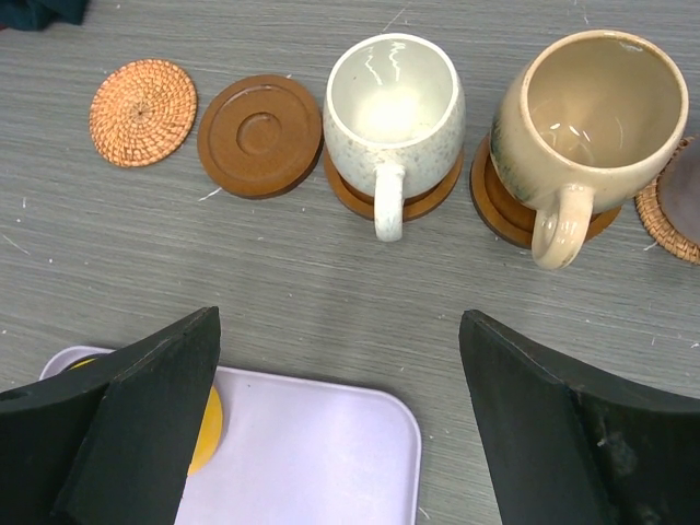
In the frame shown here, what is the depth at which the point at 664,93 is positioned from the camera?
0.230 metres

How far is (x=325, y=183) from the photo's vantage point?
351 millimetres

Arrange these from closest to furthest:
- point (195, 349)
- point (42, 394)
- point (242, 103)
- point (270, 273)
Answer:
point (42, 394)
point (195, 349)
point (270, 273)
point (242, 103)

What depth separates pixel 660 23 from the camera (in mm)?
332

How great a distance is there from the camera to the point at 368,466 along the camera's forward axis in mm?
304

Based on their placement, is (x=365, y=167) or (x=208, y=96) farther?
(x=208, y=96)

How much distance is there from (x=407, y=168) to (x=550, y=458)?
0.202 meters

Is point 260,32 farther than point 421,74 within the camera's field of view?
Yes

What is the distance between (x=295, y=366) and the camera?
32.7 centimetres

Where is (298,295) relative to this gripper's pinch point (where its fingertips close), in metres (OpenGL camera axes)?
(-0.034, -0.004, -0.188)

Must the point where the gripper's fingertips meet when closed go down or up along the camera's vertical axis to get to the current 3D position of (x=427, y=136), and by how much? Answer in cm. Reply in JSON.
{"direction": "up", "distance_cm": 9.3}

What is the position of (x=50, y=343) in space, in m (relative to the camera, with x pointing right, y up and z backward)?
(-0.251, -0.065, -0.363)

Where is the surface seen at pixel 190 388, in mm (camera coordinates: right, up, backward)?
(-44, -35, -123)

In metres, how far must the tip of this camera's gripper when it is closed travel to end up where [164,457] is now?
0.068

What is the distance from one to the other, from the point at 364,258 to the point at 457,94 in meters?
0.137

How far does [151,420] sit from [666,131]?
27.2 centimetres

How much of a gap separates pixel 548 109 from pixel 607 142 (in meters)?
0.043

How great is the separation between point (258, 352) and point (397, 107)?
0.206 m

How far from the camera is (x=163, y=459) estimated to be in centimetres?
10.5

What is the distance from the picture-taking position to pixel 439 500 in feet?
0.966

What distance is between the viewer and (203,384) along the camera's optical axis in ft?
0.441

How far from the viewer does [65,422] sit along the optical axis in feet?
0.224

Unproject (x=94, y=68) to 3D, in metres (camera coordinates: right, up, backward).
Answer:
(-0.241, 0.193, -0.411)

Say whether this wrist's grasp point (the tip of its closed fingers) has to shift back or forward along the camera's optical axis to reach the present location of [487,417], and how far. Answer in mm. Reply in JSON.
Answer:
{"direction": "back", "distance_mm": 28}

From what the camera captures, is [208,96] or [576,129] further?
[208,96]

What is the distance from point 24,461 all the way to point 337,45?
0.385 meters

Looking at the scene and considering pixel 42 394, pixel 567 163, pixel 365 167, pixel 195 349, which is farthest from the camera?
pixel 365 167
